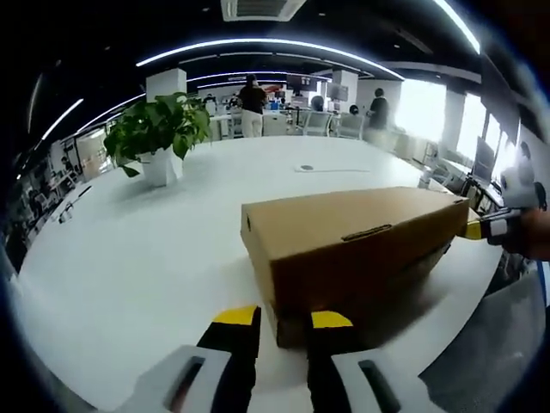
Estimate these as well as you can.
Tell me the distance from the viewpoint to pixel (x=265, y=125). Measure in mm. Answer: I'd say 2676 millimetres.
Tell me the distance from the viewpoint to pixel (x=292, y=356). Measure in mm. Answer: I'd say 163 millimetres.
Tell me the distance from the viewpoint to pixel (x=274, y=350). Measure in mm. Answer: I'd say 168 millimetres.
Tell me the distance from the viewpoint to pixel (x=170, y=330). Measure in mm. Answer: I'd say 169 millimetres.
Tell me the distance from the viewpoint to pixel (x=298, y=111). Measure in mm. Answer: I'd say 2733 millimetres.
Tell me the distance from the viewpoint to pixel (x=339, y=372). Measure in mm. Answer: I'd say 47 millimetres.
